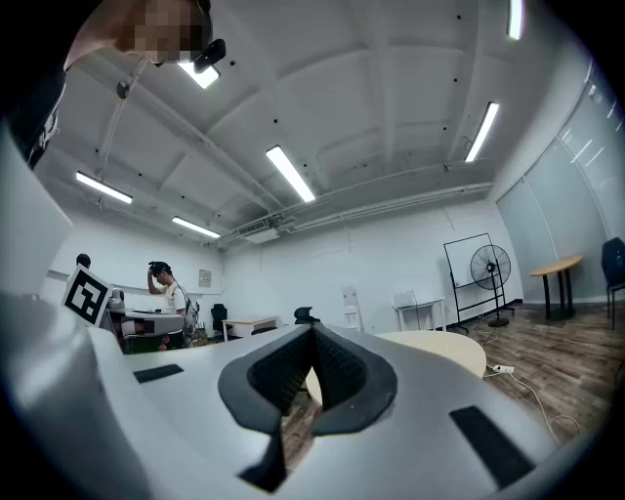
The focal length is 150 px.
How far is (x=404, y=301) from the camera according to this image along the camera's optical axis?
2111mm

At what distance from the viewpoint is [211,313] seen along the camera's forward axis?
3.778 m

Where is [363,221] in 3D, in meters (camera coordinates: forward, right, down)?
(3.309, 1.144, -0.714)

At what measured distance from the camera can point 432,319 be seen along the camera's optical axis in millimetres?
2320

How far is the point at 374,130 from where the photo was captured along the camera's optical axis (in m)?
2.109

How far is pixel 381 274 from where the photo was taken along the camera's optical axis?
2.890 meters

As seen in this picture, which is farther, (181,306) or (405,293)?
(181,306)

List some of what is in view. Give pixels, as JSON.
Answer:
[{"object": "table", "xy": [440, 349]}]

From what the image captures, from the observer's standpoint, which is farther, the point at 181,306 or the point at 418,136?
the point at 181,306

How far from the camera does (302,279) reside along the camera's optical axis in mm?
3469

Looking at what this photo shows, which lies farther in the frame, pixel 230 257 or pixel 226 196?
pixel 230 257

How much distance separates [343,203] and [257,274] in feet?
9.802

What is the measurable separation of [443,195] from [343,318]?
3380 mm

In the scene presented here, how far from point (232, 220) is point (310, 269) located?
247.5cm

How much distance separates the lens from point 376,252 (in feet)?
9.974

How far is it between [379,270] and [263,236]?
2884 millimetres

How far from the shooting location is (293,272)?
359.4 cm

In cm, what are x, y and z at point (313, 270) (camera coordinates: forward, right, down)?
(342.7, -1.7, 45.2)
